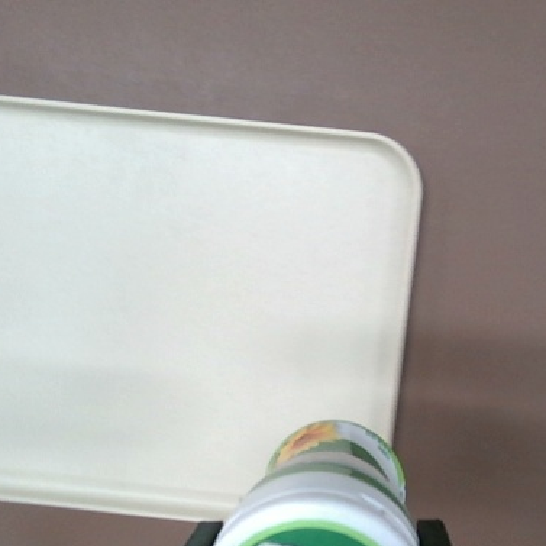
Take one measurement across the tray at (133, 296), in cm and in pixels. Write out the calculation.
Actual span ≈ 27.5 cm
Edge pixels: (115, 512), (157, 113)
Span in pixels = √((157 - 115)² + (512 - 113)²) = 401 px
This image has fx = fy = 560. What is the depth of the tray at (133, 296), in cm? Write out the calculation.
Depth = focal length × actual span / span in pixels = 560 × 27.5 / 401 = 38.4 cm
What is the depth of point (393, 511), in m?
0.133
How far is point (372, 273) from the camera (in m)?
0.359
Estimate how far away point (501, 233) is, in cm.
35.4
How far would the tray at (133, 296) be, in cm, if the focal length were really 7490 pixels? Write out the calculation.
Depth = focal length × actual span / span in pixels = 7490 × 27.5 / 401 = 513.7 cm
